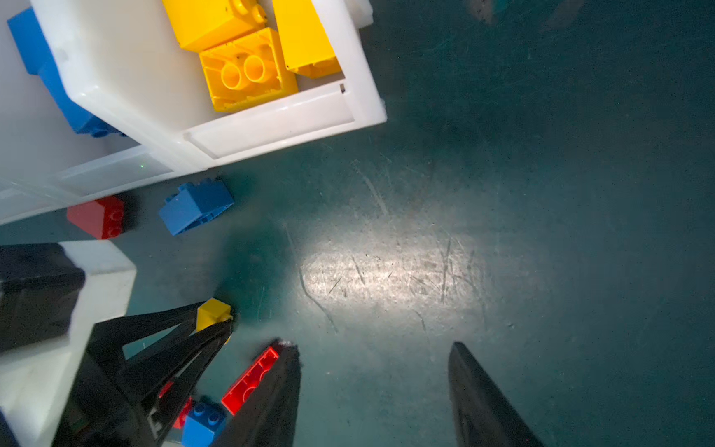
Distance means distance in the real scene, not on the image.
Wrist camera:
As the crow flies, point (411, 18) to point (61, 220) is 0.348 metres.
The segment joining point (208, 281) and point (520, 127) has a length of 0.254 metres.
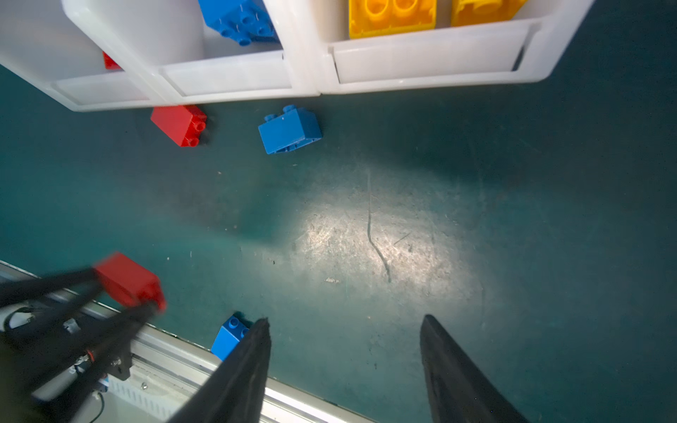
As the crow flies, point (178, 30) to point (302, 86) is 0.112 metres.
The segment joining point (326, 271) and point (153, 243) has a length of 0.207 metres.
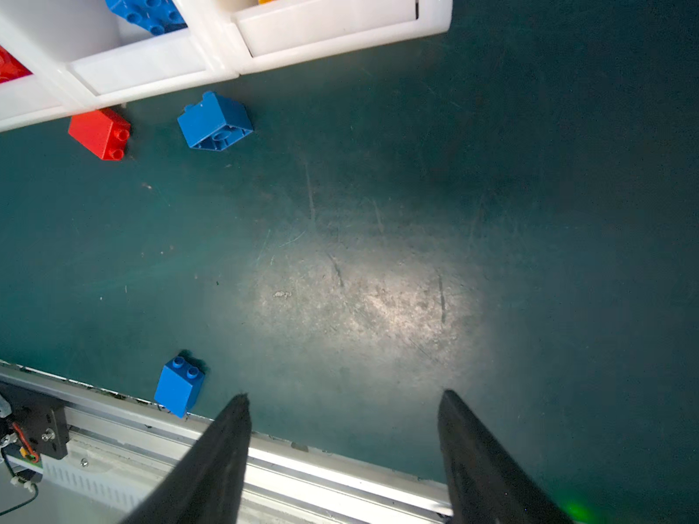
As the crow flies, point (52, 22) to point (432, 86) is 0.235 metres.
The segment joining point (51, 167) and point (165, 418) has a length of 0.245 metres.
